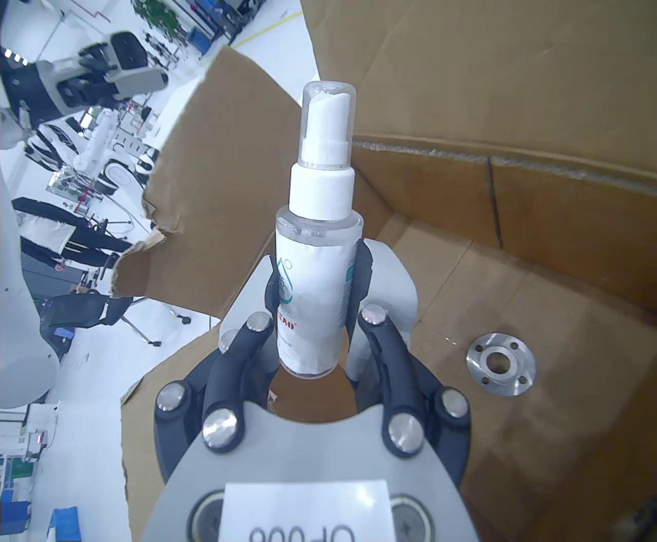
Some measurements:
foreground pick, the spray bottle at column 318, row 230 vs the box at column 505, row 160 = The spray bottle
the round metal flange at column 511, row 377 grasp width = 5.7 cm
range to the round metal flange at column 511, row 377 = 20.2 cm
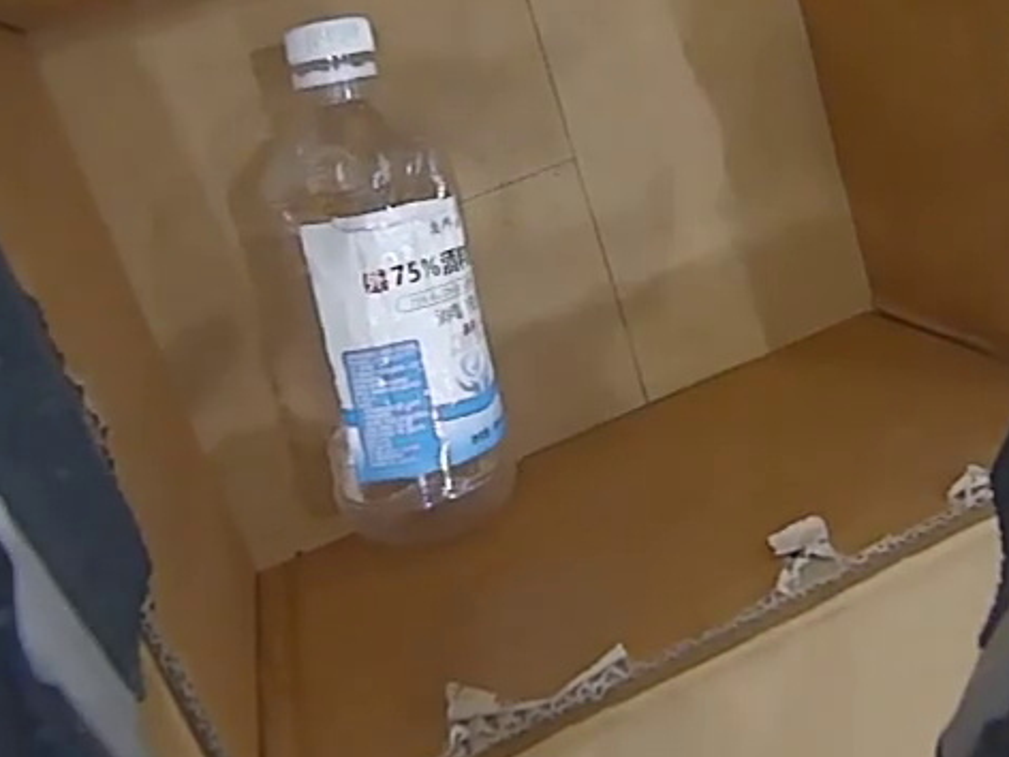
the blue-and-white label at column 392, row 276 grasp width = 5.3 cm
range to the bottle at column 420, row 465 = 35.0 cm
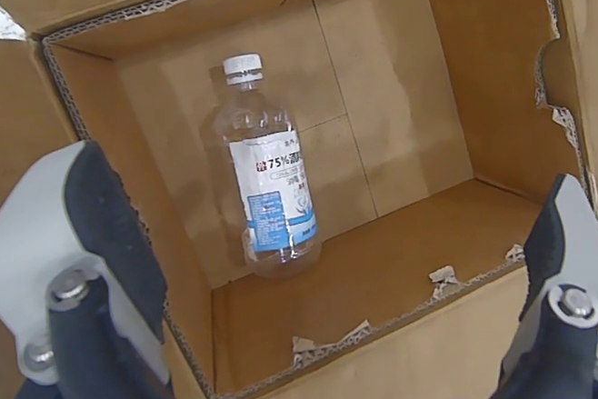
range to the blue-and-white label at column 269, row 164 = 33.9 cm
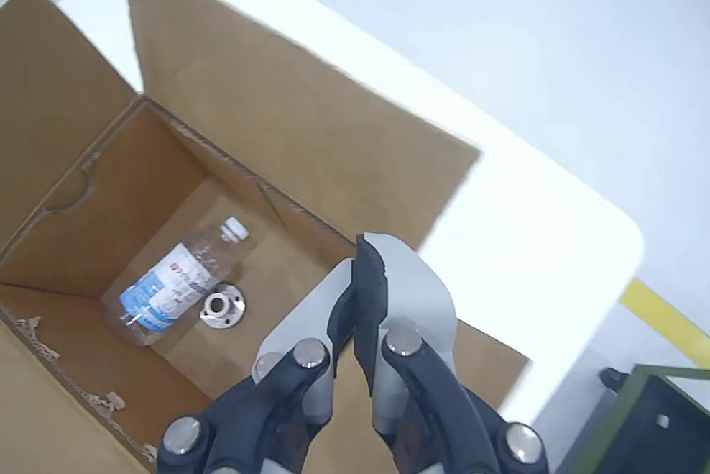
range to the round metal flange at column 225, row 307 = 41.9 cm
